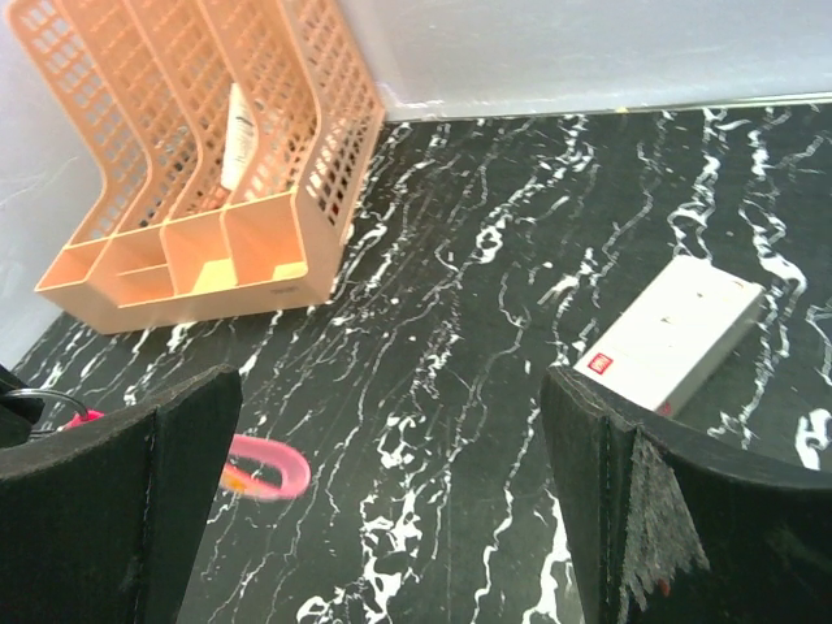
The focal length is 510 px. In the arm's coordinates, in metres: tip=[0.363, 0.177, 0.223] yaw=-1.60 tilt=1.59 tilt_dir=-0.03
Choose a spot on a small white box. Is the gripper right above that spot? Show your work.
Small white box: at (689, 319)
Where the gripper would land: (536, 557)
Gap right in the image ~ 0.120 m
Gap up in the image ~ 0.111 m
Image right, in the arm's axes = (cos(yaw), sin(yaw)) = (cos(-1.60), sin(-1.60)) = (-0.029, -1.000)
Image up, in the arm's axes = (-sin(yaw), cos(yaw)) = (1.000, -0.029)
Move = gap right * image right + gap up * image up = 0.120 * (-0.029, -1.000) + 0.111 * (1.000, -0.029) = (0.108, -0.123) m
New position = tip + move = (0.363, 0.177) + (0.108, -0.123) = (0.471, 0.054) m
Length of the move = sqrt(0.108**2 + (-0.123)**2) = 0.164 m
Lined up (within 0.02 m)? 0.164 >= 0.02, so no
